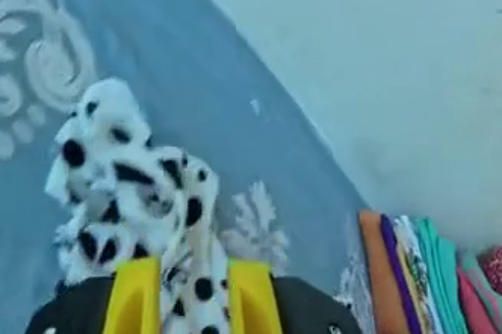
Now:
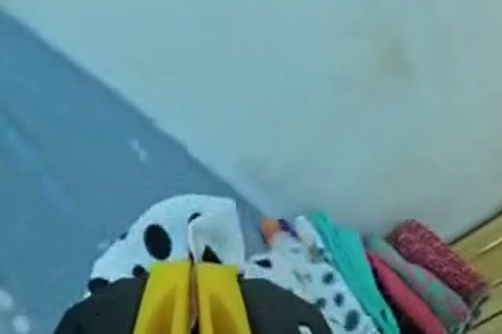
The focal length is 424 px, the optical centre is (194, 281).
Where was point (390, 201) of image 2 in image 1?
[501, 223]
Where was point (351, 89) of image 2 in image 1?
[491, 98]
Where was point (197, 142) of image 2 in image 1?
[317, 112]
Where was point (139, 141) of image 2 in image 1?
[261, 99]
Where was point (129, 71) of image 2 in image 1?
[264, 21]
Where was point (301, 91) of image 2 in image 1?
[440, 85]
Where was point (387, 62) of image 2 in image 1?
out of view
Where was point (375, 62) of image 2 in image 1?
out of view
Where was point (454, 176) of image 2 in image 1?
out of view
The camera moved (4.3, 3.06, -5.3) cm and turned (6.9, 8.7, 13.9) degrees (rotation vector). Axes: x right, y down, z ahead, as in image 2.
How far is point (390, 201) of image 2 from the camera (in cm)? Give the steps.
In image 1: (501, 223)
Lens distortion: too large to triangulate
Estimated depth ≈ 141.8 cm
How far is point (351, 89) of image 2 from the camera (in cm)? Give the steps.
In image 1: (491, 98)
Lens distortion: too large to triangulate
Estimated depth ≈ 94.2 cm
